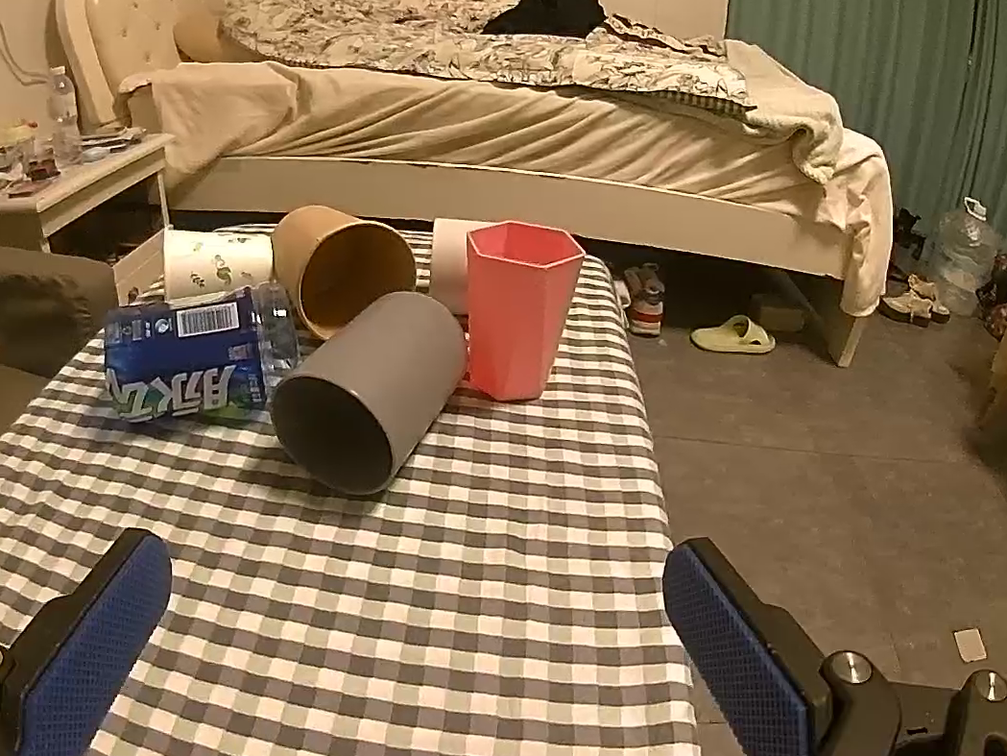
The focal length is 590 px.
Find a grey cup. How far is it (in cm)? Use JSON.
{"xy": [353, 410], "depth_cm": 28.3}
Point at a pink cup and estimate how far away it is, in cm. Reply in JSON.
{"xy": [524, 268], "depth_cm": 30.6}
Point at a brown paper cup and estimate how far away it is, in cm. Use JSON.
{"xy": [359, 250], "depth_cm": 42.3}
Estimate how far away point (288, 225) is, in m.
0.413
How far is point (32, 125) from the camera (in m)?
1.125
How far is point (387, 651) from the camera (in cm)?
22.1
